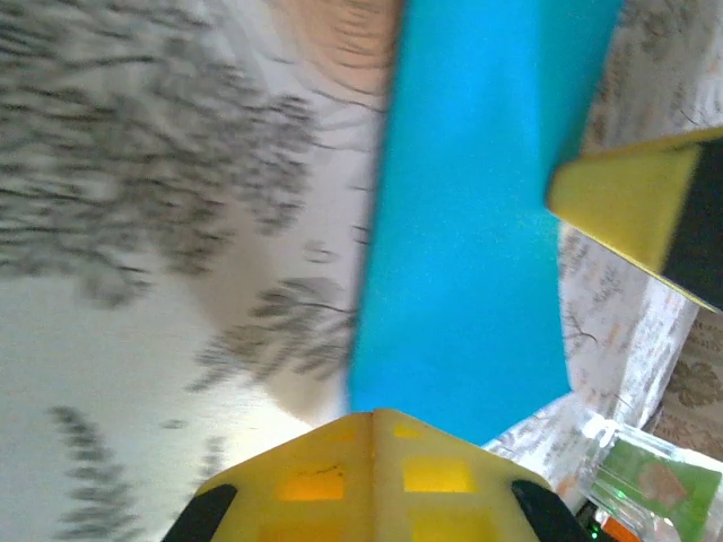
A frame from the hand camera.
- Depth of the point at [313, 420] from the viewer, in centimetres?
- It's roughly 10.1 centimetres from the lens.
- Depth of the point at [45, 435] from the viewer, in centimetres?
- It's roughly 6.1 centimetres from the lens.
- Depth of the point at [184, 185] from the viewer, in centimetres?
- It's roughly 6.3 centimetres from the lens.
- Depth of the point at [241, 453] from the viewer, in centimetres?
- It's roughly 8.8 centimetres from the lens.
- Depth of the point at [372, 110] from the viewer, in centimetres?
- It's roughly 8.2 centimetres from the lens.
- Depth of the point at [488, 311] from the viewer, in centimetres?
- It's roughly 13.5 centimetres from the lens.
